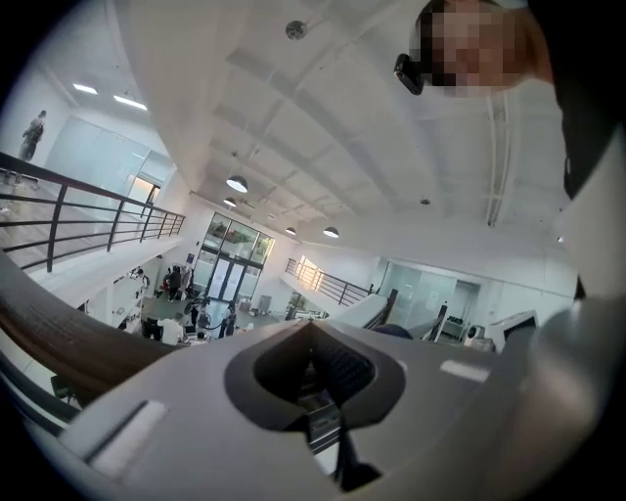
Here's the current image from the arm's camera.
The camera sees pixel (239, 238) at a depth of 620 cm.
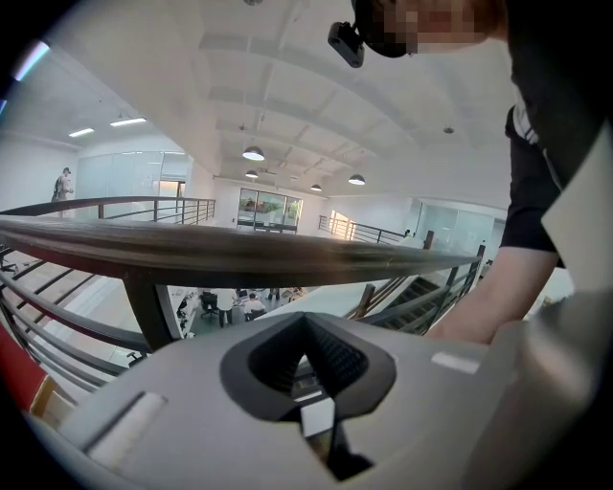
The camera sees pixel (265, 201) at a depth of 642 cm.
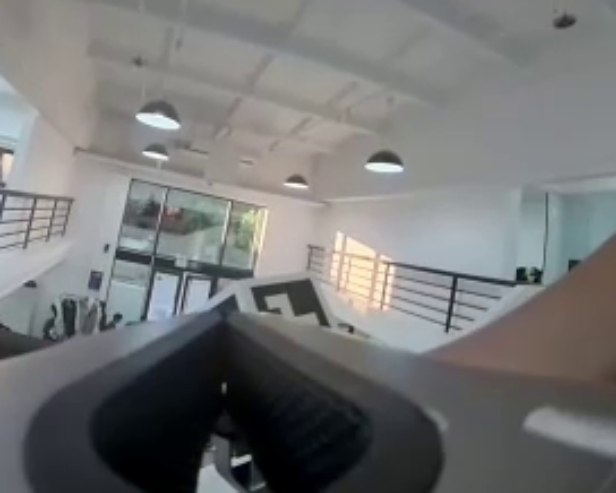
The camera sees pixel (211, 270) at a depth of 695 cm.
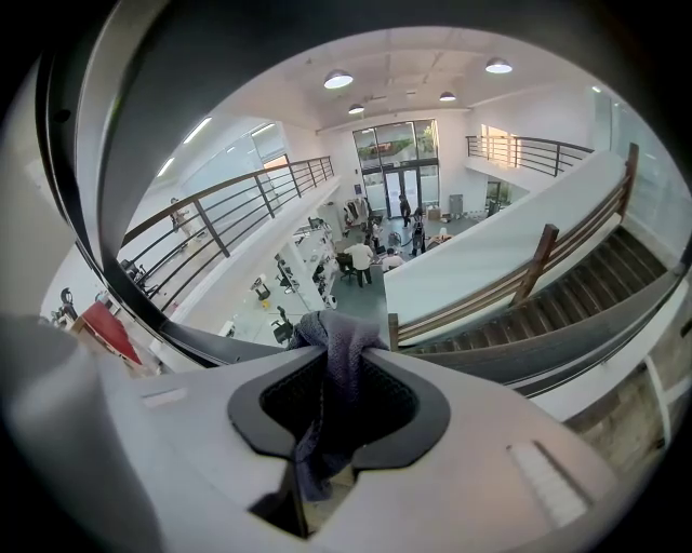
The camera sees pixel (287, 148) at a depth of 313 cm.
